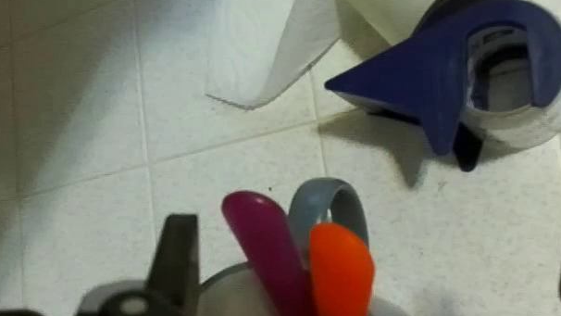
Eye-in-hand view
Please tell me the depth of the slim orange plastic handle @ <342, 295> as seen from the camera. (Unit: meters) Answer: About 0.185 meters
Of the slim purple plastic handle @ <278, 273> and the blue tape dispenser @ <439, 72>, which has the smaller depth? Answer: The slim purple plastic handle
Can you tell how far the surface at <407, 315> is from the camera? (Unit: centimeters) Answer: About 31.2 centimeters
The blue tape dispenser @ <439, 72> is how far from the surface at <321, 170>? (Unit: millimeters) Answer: About 96 millimeters
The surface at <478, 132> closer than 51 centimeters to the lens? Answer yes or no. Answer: Yes
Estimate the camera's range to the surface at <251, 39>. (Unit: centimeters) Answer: About 36.8 centimeters
